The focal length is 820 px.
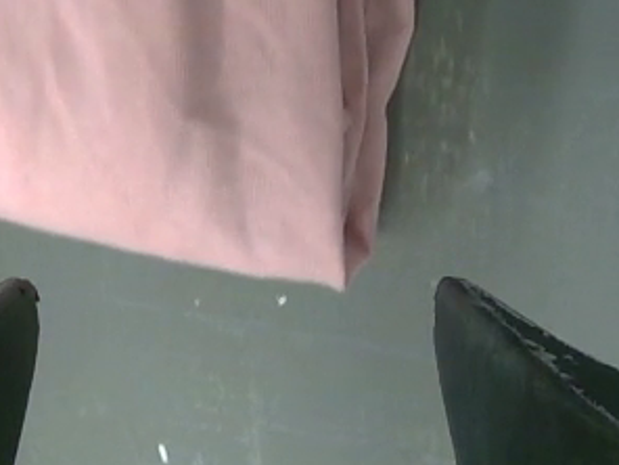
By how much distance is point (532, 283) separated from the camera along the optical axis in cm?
22.6

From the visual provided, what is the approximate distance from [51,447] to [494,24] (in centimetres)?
23.7

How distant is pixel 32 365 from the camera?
14.1 cm

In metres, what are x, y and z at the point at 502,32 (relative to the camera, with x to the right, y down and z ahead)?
(0.047, -0.048, 0.198)

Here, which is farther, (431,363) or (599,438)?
(431,363)

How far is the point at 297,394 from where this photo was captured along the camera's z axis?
10.66 inches

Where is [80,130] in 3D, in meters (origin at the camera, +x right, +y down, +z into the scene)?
(-0.054, -0.024, 0.190)

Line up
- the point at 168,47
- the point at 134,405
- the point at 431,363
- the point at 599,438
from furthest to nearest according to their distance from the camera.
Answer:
the point at 134,405 > the point at 431,363 > the point at 168,47 > the point at 599,438

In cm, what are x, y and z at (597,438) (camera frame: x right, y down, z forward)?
(2.9, 2.0, 8.5)

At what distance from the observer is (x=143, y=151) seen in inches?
7.40

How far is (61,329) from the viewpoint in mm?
293

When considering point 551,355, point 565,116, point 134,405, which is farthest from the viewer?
point 134,405

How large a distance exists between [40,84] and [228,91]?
4.6 centimetres

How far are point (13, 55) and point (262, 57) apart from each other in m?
0.061

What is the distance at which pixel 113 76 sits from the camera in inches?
7.11

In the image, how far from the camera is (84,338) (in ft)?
0.955

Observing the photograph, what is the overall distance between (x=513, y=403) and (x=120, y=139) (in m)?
0.113

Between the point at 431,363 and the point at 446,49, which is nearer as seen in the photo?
the point at 446,49

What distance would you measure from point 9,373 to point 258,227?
80 millimetres

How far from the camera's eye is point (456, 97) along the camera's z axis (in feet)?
0.687

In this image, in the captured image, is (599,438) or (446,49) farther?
(446,49)

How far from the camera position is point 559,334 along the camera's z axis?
23.1 centimetres

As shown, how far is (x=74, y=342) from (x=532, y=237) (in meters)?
0.165
